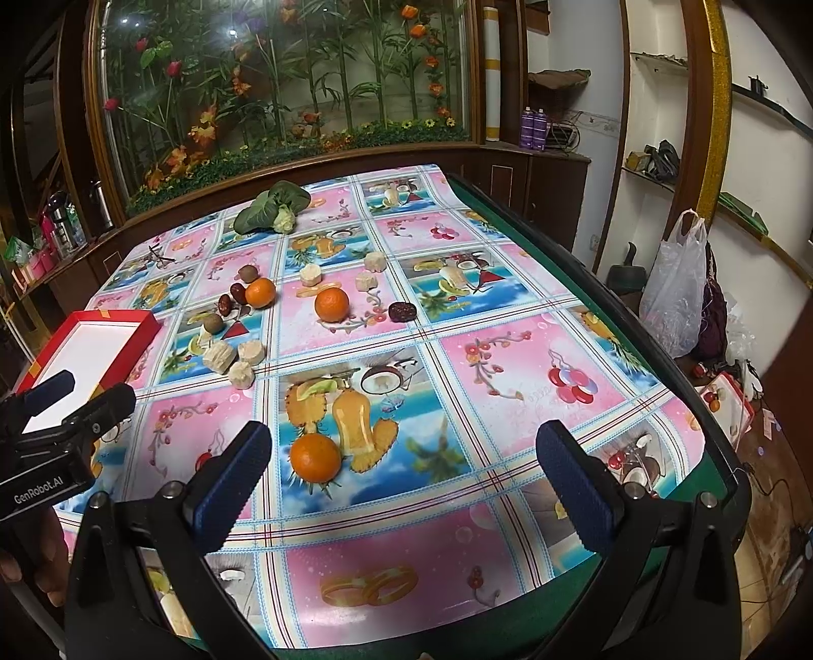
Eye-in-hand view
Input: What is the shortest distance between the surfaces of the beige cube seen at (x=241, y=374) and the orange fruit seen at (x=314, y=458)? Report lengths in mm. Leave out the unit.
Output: 89
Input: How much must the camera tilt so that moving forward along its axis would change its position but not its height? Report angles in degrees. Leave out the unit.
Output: 40
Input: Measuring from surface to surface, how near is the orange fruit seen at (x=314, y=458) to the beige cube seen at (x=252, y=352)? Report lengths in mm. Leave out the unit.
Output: 107
